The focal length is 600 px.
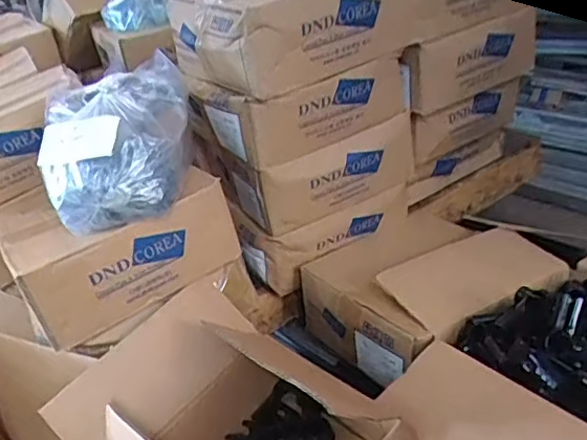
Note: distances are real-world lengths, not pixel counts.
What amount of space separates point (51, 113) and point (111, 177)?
0.705ft

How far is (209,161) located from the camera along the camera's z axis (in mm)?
1266

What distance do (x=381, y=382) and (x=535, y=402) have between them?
31.0 cm

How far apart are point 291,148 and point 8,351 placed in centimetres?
56.7

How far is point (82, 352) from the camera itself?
3.040 ft

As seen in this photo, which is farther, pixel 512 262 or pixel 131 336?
pixel 512 262

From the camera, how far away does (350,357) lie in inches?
41.15

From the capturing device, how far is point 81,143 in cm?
84.6

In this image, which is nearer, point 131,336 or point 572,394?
point 572,394

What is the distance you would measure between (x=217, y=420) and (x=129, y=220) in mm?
344

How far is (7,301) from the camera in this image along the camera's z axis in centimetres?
114.4

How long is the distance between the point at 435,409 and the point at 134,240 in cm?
48.0

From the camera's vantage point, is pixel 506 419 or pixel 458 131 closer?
pixel 506 419

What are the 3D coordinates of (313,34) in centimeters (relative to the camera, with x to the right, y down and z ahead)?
(3.3, -30.0, 96.7)

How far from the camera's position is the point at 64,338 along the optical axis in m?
0.864

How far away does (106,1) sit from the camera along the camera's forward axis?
1.640 m

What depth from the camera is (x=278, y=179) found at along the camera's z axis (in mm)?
1012

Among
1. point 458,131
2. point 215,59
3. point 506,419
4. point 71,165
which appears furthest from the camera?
point 458,131

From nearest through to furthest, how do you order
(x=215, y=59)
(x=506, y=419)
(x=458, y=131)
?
(x=506, y=419) → (x=215, y=59) → (x=458, y=131)

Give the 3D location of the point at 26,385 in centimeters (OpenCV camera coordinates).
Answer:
(-43.4, 26.9, 97.5)

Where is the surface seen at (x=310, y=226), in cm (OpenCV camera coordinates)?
(3.1, 1.2, 107.2)

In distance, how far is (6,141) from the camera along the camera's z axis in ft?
3.412

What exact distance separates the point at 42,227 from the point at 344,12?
62.1 centimetres
